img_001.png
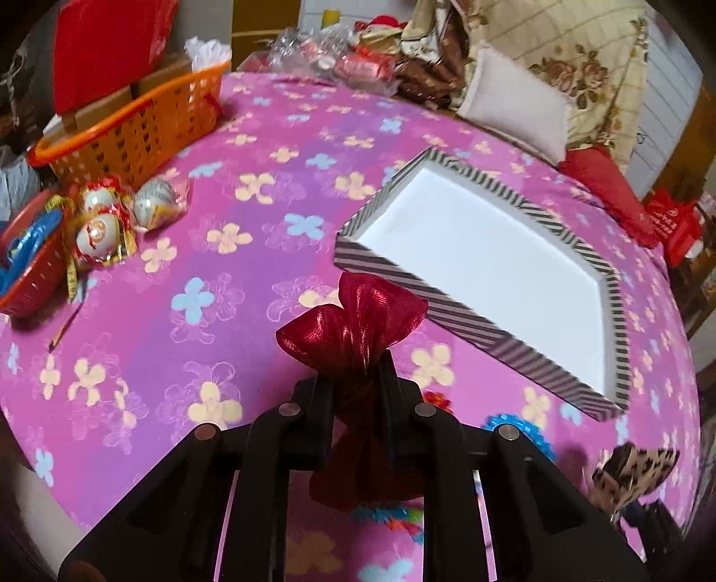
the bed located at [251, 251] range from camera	23 cm
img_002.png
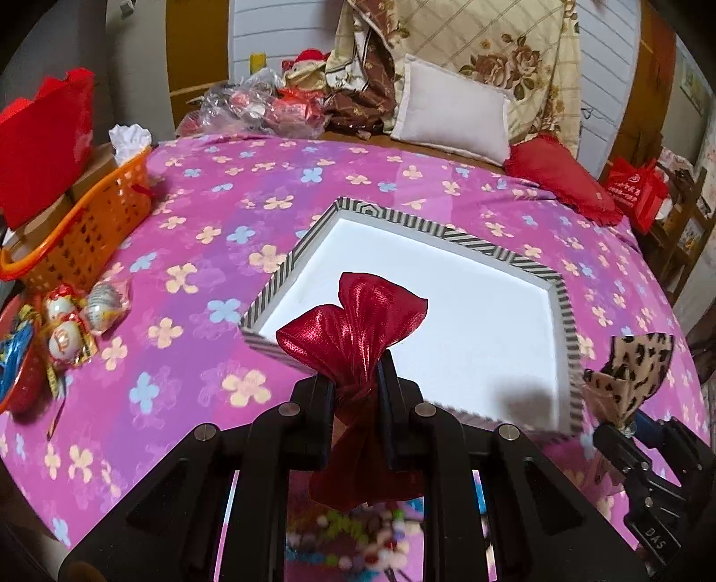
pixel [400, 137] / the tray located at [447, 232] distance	58 cm
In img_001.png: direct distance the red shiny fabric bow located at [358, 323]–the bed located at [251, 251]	16 cm
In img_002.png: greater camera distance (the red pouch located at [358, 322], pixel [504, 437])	The red pouch located at [358, 322]
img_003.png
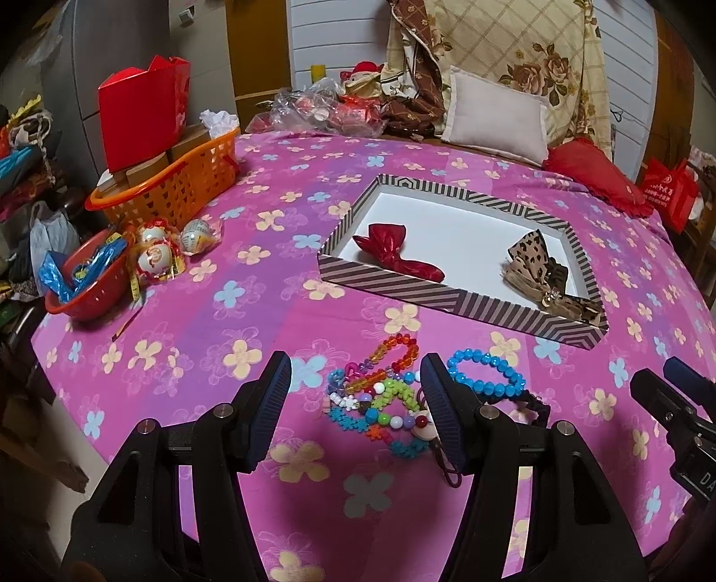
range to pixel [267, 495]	15 cm
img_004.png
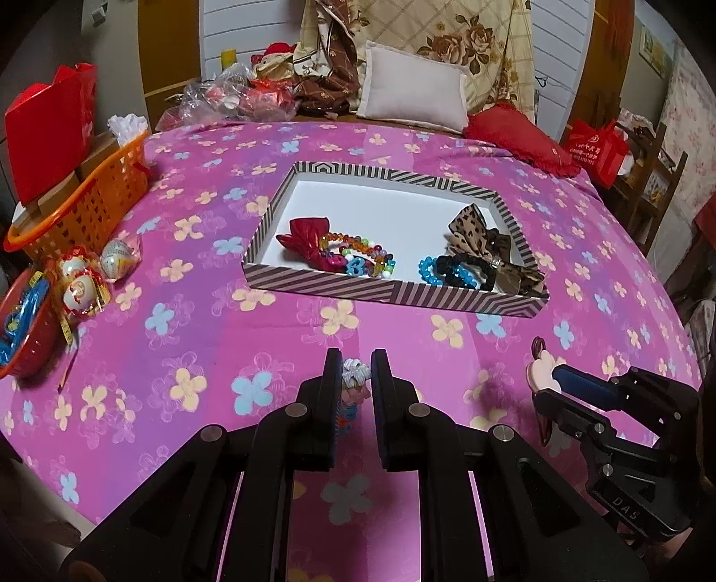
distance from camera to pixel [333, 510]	15 cm
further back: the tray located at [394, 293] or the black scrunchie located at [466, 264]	The black scrunchie
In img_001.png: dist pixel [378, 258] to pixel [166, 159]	35 cm
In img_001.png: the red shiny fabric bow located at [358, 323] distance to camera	11 cm
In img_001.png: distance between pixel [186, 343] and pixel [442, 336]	20 cm
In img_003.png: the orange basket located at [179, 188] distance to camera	37 cm
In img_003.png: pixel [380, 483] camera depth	16 cm
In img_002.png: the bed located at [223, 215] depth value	38 cm
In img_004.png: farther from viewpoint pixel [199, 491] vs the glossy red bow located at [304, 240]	The glossy red bow located at [304, 240]
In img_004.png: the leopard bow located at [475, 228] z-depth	31 cm
